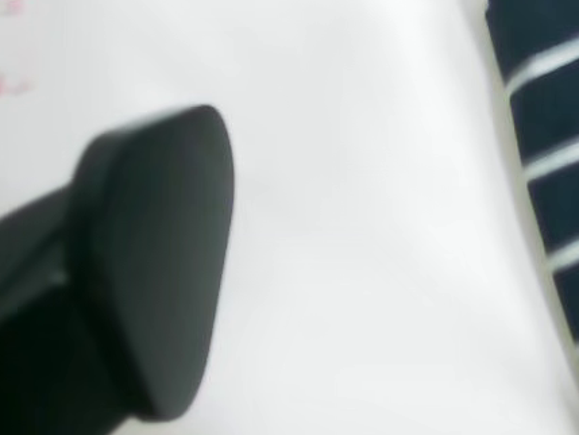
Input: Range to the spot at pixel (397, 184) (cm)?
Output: Approx. 24.9 cm
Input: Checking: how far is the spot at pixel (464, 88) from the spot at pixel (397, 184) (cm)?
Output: Approx. 4.0 cm
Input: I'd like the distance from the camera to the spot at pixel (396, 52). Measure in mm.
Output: Approx. 250 mm
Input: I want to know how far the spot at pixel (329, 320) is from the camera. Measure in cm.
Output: Approx. 26.0 cm
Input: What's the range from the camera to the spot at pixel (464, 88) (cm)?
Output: Approx. 23.9 cm
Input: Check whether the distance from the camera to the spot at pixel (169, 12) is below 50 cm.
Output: Yes
